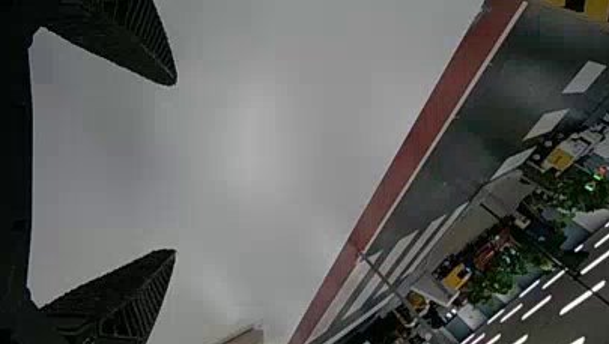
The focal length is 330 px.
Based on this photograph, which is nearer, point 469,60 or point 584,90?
point 469,60

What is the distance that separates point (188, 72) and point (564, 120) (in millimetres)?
8750

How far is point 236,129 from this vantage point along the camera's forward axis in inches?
11.99

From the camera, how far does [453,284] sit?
785.5cm

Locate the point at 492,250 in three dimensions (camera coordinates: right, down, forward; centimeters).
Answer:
(531.7, 221.6, 917.3)

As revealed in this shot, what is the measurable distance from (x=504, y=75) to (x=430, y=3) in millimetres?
3272

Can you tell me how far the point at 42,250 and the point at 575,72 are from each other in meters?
6.225

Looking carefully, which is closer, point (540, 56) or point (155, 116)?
point (155, 116)

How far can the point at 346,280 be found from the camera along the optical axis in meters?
4.228

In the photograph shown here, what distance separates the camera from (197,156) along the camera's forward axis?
0.297 meters

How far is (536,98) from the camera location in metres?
4.239

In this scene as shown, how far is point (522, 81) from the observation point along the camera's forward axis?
11.368ft

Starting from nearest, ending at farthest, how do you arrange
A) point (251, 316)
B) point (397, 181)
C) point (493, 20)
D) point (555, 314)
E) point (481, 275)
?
point (251, 316) < point (493, 20) < point (397, 181) < point (555, 314) < point (481, 275)

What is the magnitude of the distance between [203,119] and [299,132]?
0.121m

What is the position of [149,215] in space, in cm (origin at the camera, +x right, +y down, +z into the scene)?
(-14.6, 4.1, 30.6)

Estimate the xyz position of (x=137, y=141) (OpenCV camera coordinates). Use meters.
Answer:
(-0.129, -0.023, 0.249)

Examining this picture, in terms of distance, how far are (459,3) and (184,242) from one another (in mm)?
432

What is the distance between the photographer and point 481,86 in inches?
112.82

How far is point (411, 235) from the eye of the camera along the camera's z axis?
4783 millimetres

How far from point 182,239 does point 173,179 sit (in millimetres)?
94

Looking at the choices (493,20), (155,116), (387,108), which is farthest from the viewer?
(493,20)

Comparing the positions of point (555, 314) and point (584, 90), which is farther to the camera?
point (555, 314)

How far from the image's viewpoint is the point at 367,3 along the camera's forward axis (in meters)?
0.302
